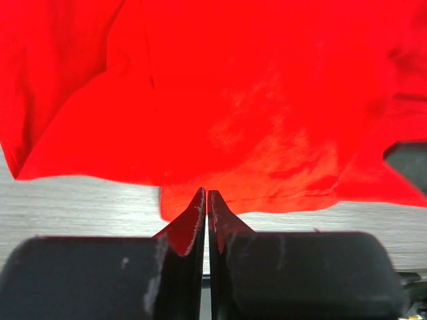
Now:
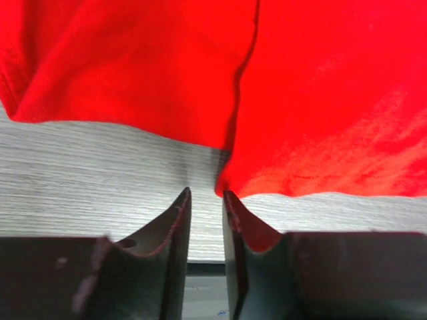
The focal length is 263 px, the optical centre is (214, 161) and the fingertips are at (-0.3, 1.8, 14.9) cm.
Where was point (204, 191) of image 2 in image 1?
[153, 217]
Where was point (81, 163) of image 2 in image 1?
[60, 203]
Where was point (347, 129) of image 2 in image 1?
[241, 165]
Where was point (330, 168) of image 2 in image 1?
[241, 193]
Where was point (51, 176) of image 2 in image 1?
[39, 214]
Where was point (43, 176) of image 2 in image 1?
[34, 214]
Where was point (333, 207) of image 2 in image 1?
[261, 223]
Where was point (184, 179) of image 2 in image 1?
[136, 209]
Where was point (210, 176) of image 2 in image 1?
[154, 205]
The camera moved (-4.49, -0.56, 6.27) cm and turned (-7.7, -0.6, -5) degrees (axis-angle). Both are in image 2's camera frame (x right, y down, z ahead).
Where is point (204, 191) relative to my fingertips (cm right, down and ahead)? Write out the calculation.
Same point in image 1: (153, 217)
Lens distortion: small
Without the rotation = (153, 217) rotated by (7.7, 0.6, 5) degrees = (154, 176)
Parallax in x = 154 - 204 = -50 px
Pixels from centre = 154 - 214 = -60 px
Depth = (focal length * move right - pixels from centre * move ahead) / parallax = (263 * (-4.49) - (-60) * 6.27) / (-50) = (-1180.87 - (-376.2)) / (-50) = -804.67 / (-50) = 16.1 cm
Right of the camera = (x - centre x) * depth / focal length = (204 - 214) * 16.1 / 263 = -0.6 cm
Down from the camera = (y - centre y) * depth / focal length = (191 - 161) * 16.1 / 263 = 1.8 cm
Offset = (right, down, depth) - fingertips = (-0.6, 1.8, 16.1) - (-0.3, 1.8, 14.9) = (-0.3, 0.0, 1.2) cm
Would closing now pinch that exact spot? maybe
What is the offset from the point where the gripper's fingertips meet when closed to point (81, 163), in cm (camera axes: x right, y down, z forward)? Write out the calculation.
Same point in image 1: (60, 203)
Lens distortion: small, but the shift is too small to rely on once the turn is undone
Depth by eye ≈ 13.0 cm
Right of the camera = (x - centre x) * depth / focal length = (81 - 214) * 13.0 / 263 = -6.6 cm
Down from the camera = (y - centre y) * depth / focal length = (163 - 161) * 13.0 / 263 = 0.1 cm
Offset = (right, down, depth) - fingertips = (-6.6, 0.1, 13.0) - (-0.3, 1.8, 14.9) = (-6.3, -1.7, -1.9) cm
Would closing now pinch that exact spot? no
